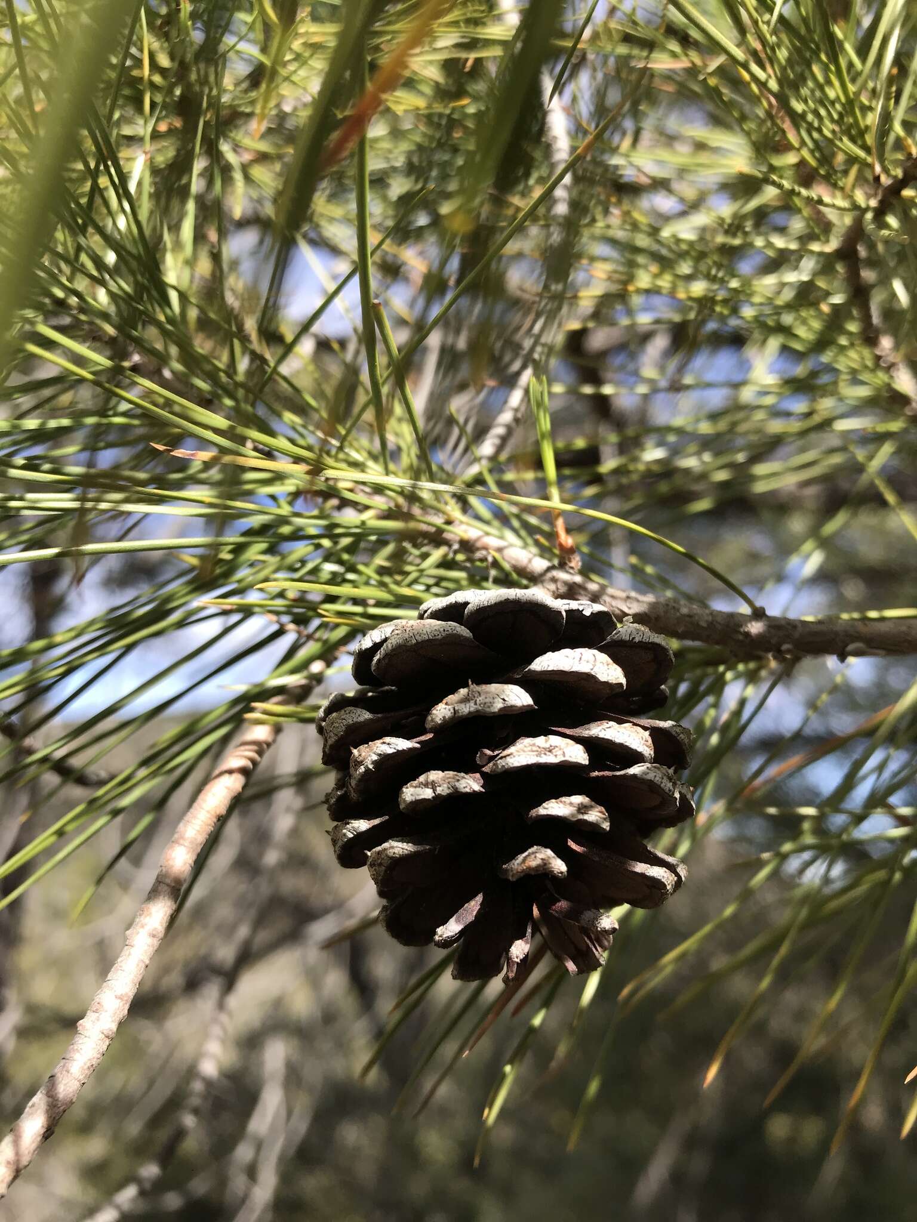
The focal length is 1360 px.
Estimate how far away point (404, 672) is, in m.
0.248
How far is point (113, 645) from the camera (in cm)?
28.8
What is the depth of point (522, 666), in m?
0.252
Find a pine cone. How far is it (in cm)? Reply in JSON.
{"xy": [507, 777], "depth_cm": 24.2}
